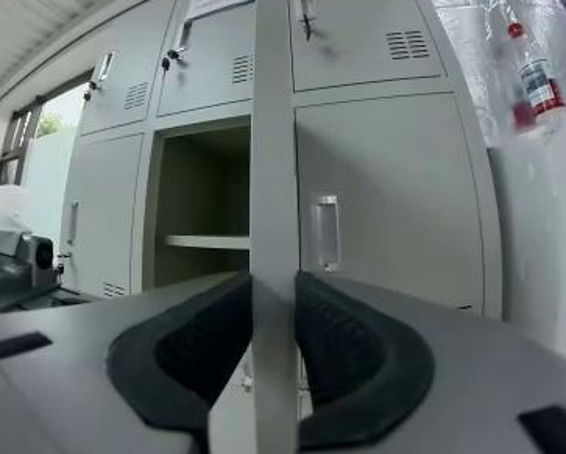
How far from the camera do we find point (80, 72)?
153.8cm

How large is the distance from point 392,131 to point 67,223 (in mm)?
732

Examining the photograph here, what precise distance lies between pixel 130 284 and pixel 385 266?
0.442 metres

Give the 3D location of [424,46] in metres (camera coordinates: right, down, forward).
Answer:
(0.250, -0.287, 0.286)

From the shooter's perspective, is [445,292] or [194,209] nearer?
[445,292]

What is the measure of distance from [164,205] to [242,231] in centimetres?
35.2

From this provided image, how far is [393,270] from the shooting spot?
313mm

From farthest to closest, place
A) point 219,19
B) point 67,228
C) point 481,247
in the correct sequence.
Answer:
1. point 67,228
2. point 219,19
3. point 481,247

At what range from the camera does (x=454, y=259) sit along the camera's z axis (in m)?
0.293

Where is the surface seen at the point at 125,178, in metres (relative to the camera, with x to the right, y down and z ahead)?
(-0.325, -0.084, 0.425)

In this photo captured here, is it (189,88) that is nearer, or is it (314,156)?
(314,156)

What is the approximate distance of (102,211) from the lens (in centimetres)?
44.1

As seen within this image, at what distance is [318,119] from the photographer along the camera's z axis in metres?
0.333

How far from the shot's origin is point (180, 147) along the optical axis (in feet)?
1.632

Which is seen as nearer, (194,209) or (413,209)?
(413,209)

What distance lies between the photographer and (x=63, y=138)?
161.4 cm

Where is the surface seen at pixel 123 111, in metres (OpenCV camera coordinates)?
(-0.375, -0.247, 0.435)

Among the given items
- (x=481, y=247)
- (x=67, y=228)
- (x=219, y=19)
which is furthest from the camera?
(x=67, y=228)

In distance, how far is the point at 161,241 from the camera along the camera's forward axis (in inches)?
17.73

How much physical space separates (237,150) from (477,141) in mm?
556

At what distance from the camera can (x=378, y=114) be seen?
31.1cm

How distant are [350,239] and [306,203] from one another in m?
0.079

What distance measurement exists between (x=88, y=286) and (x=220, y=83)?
528 mm
